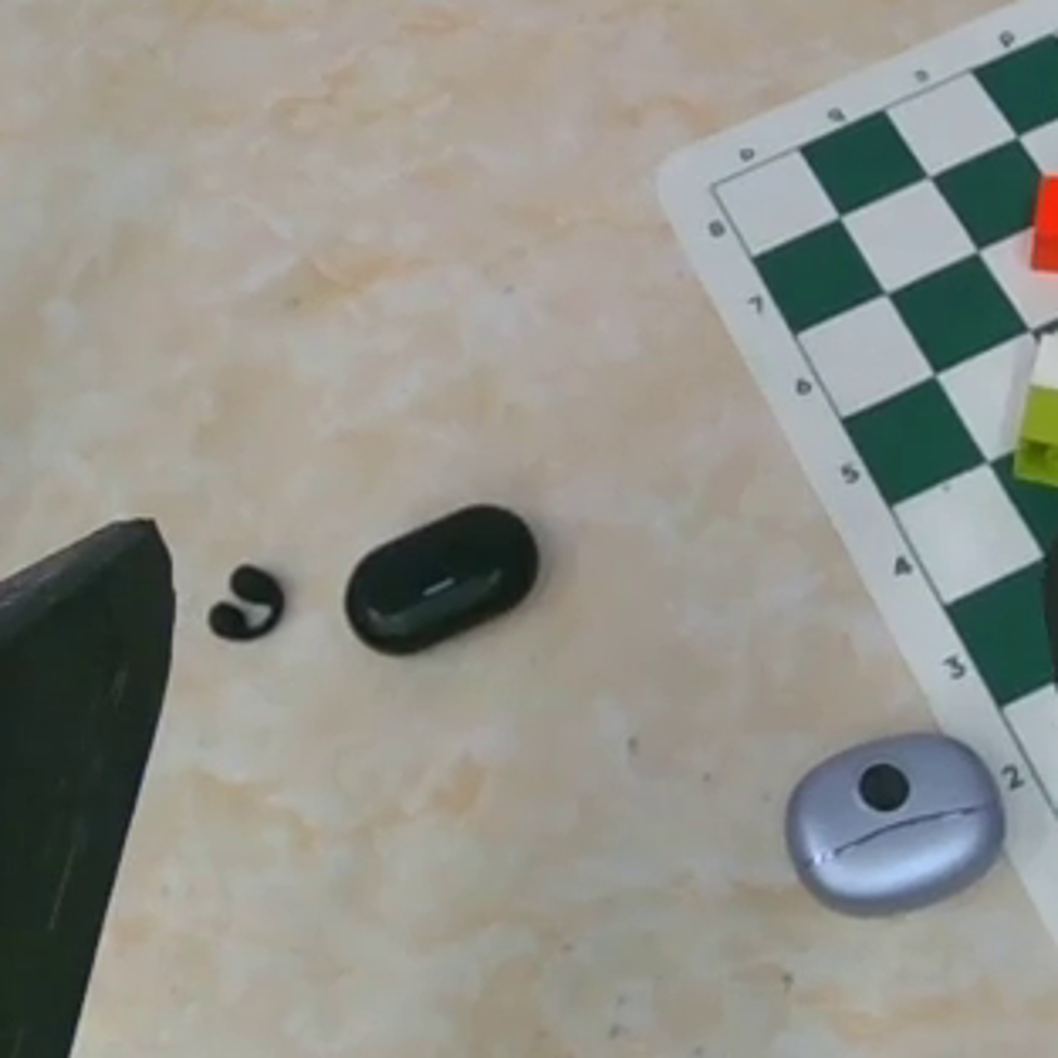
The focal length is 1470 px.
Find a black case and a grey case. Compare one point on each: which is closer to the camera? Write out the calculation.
Black case: at (441, 583), depth ≈ 47.9 cm
Grey case: at (890, 823), depth ≈ 41.7 cm
Comparison: 41.7 < 47.9
Closer to the camera: grey case
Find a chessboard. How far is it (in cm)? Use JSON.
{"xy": [839, 248], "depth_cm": 54.2}
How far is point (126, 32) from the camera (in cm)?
65.8
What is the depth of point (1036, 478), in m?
0.483
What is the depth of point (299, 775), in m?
0.480
